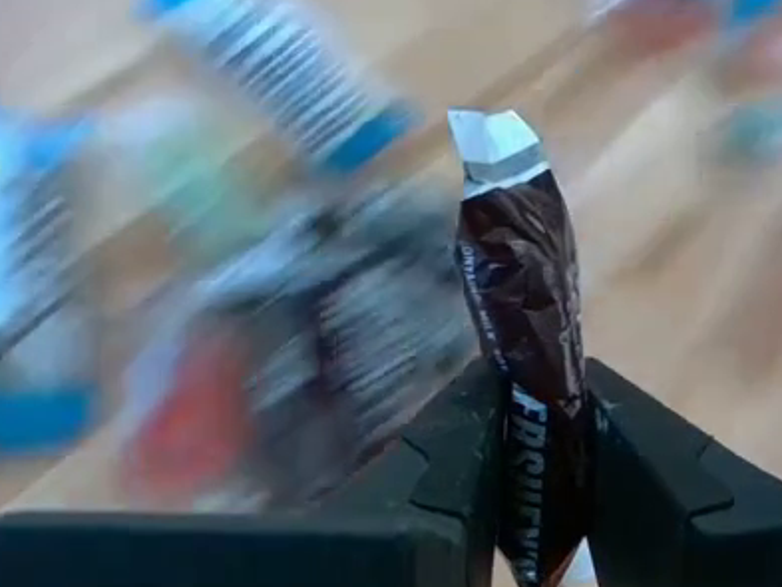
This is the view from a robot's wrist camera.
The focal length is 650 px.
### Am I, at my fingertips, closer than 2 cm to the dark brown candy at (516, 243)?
No

